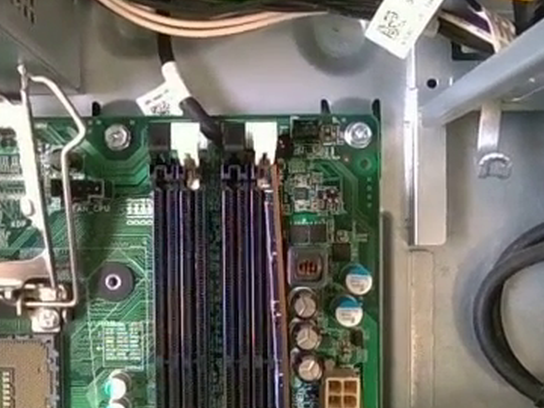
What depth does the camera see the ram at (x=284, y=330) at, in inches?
6.1 in.
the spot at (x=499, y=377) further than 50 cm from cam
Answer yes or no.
No.
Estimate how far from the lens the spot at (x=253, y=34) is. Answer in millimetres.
193 mm.
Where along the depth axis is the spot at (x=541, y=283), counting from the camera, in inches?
7.8 in.
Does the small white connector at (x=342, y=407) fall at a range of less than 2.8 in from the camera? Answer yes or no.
No.
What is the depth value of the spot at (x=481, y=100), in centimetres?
14.6 cm.
